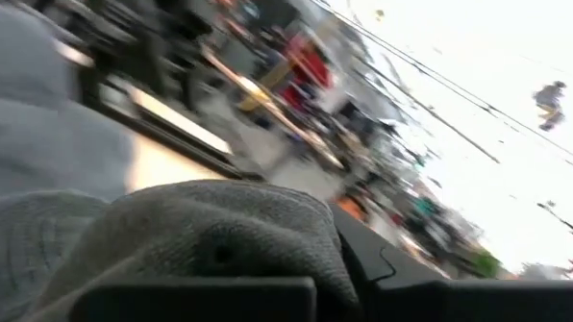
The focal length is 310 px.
Query: Is point (148, 158) or is point (144, 37) the farther one from the camera?
Result: point (148, 158)
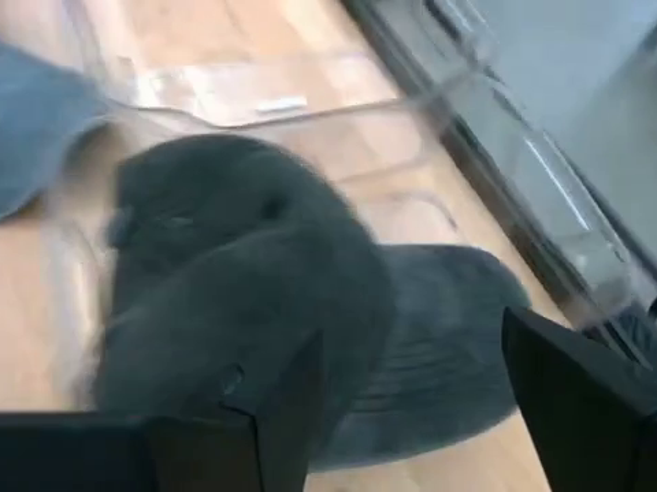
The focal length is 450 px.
Query: Is point (503, 223) or is point (248, 366) the farther one from the camera?
Result: point (503, 223)
